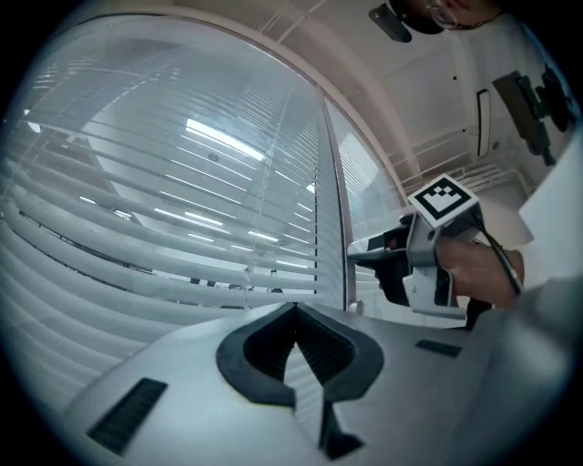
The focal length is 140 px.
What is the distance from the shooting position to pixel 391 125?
156.4cm

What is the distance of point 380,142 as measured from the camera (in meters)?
1.933

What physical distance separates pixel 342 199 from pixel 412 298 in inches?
8.80

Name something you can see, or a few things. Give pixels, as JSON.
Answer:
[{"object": "slats", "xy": [156, 219]}]

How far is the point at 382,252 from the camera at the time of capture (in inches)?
5.96

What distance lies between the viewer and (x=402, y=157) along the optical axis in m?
2.023

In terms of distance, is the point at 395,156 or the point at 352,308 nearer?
the point at 352,308

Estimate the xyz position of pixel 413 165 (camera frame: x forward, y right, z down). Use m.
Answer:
(2.044, 2.404, -1.368)

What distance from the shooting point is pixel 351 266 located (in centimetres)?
22.8

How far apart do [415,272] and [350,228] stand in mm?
161

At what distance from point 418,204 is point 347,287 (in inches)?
6.30

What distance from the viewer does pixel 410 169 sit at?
85.13 inches

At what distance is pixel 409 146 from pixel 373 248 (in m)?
3.010

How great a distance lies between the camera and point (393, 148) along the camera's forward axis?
1.942 metres

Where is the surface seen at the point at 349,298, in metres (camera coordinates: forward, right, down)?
(0.204, 0.093, 0.108)

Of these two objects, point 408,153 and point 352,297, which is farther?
point 408,153

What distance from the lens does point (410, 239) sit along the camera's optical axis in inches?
4.43
